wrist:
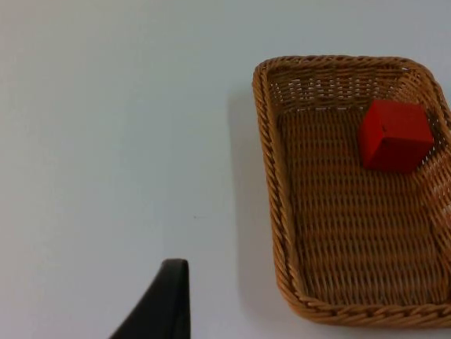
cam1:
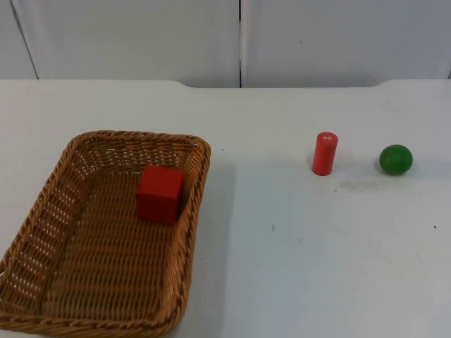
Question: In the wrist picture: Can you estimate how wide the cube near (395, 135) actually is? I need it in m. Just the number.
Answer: 0.072

